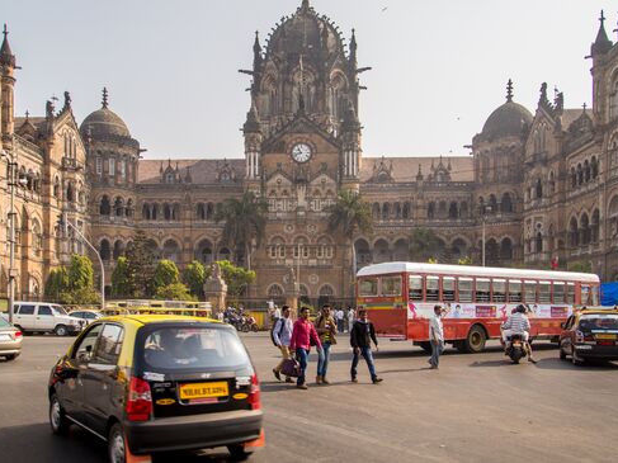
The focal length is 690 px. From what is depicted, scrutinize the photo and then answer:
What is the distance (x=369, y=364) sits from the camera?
15862 millimetres

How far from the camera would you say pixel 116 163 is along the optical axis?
218 feet

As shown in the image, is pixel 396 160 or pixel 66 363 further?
pixel 396 160

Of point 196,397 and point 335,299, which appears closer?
point 196,397

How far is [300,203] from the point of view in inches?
2535

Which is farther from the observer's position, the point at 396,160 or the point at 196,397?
the point at 396,160

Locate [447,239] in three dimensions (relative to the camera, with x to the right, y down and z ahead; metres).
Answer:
(13.43, 0.74, 67.25)

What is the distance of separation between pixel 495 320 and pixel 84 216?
45309 millimetres

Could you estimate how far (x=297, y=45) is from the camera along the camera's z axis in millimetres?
76256

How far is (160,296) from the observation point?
46088 mm

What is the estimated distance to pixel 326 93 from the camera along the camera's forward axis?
74.4 m

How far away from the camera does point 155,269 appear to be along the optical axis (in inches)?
2021

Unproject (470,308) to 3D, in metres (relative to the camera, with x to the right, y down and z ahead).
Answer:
(5.73, 2.76, 24.67)

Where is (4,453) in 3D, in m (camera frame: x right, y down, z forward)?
(-4.03, 2.94, 8.93)

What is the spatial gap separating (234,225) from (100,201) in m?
14.5

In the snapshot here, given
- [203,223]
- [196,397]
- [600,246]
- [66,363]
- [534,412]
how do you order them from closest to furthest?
[196,397] → [66,363] → [534,412] → [600,246] → [203,223]

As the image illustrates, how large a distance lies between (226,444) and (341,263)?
183 feet

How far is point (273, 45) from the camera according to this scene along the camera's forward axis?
77.0 m

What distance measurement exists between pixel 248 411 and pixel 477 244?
199 feet

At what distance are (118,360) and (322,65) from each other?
229 feet

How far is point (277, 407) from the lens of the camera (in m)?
12.7

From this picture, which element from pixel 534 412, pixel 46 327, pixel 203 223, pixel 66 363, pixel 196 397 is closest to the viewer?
pixel 196 397

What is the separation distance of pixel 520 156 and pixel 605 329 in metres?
47.0
